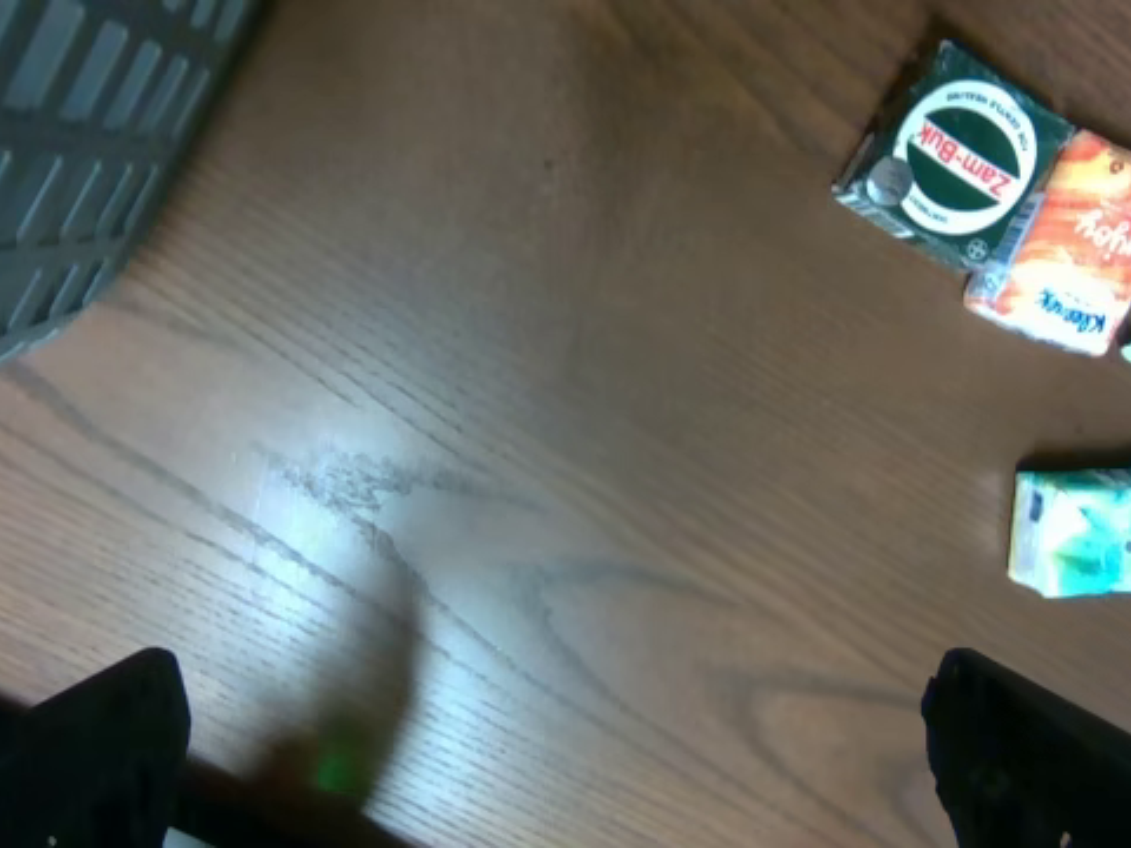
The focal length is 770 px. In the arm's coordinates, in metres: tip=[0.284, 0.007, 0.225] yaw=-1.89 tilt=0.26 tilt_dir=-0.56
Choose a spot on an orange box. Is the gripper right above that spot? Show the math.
Orange box: at (1101, 220)
Going straight down, the gripper lands at: (514, 392)
Gap right in the image ~ 0.223 m
Gap up in the image ~ 0.073 m
Image right, in the arm's axes = (cos(yaw), sin(yaw)) = (cos(-1.89), sin(-1.89)) = (-0.314, -0.949)
Image up, in the arm's axes = (-sin(yaw), cos(yaw)) = (0.949, -0.314)
Move = gap right * image right + gap up * image up = 0.223 * (-0.314, -0.949) + 0.073 * (0.949, -0.314) = (-0.001, -0.235) m
Goal = tip + move = (0.284, 0.007) + (-0.001, -0.235) = (0.283, -0.228) m
Distance to move = sqrt((-0.001)**2 + (-0.235)**2) = 0.235 m
Lined up (within 0.02 m)? 0.235 >= 0.02, so no
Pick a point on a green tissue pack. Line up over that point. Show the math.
Green tissue pack: at (1113, 528)
Going straight down, the gripper lands at: (514, 392)
Gap right in the image ~ 0.251 m
Gap up in the image ~ -0.052 m
Image right, in the arm's axes = (cos(yaw), sin(yaw)) = (cos(-1.89), sin(-1.89)) = (-0.314, -0.949)
Image up, in the arm's axes = (-sin(yaw), cos(yaw)) = (0.949, -0.314)
Move = gap right * image right + gap up * image up = 0.251 * (-0.314, -0.949) + (-0.052) * (0.949, -0.314) = (-0.128, -0.222) m
Goal = tip + move = (0.284, 0.007) + (-0.128, -0.222) = (0.156, -0.215) m
Distance to move = sqrt((-0.128)**2 + (-0.222)**2) = 0.256 m
Lined up before the move (within 0.02 m)? 0.256 >= 0.02, so no
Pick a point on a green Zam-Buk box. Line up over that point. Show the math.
Green Zam-Buk box: at (955, 156)
Going straight down, the gripper lands at: (514, 392)
Gap right in the image ~ 0.166 m
Gap up in the image ~ 0.096 m
Image right, in the arm's axes = (cos(yaw), sin(yaw)) = (cos(-1.89), sin(-1.89)) = (-0.314, -0.949)
Image up, in the arm's axes = (-sin(yaw), cos(yaw)) = (0.949, -0.314)
Move = gap right * image right + gap up * image up = 0.166 * (-0.314, -0.949) + 0.096 * (0.949, -0.314) = (0.039, -0.188) m
Goal = tip + move = (0.284, 0.007) + (0.039, -0.188) = (0.323, -0.181) m
Distance to move = sqrt(0.039**2 + (-0.188)**2) = 0.192 m
Lined up before the move (within 0.02 m)? 0.192 >= 0.02, so no
